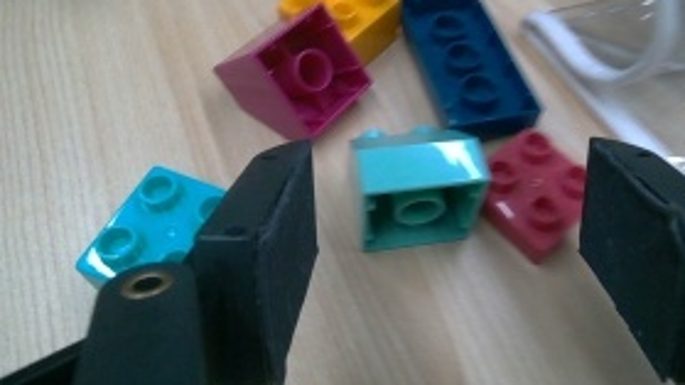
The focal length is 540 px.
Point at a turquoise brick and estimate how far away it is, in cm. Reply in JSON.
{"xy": [423, 175], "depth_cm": 13.1}
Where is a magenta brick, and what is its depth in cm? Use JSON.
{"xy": [293, 77], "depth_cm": 16.1}
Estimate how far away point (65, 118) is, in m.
0.17
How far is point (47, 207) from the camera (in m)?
0.15
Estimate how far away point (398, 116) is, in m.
0.18
